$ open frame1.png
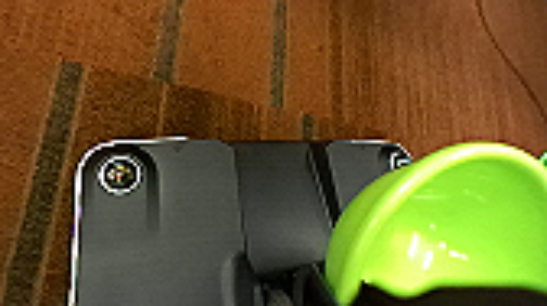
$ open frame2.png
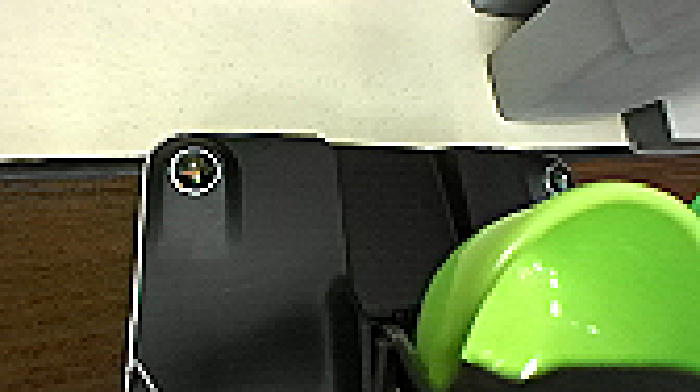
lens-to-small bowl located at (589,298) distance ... 0.155 metres
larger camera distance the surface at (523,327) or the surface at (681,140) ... the surface at (681,140)
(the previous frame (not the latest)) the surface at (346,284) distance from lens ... 0.138 metres
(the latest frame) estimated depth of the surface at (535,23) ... 0.919 metres
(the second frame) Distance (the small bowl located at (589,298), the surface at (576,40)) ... 0.907 metres
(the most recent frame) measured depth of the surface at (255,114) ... 0.786 metres
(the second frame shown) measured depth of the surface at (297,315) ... 0.419 metres
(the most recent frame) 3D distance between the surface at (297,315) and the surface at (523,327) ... 0.301 metres
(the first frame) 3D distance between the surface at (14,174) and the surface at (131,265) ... 0.365 metres
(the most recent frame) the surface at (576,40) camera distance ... 0.856 metres
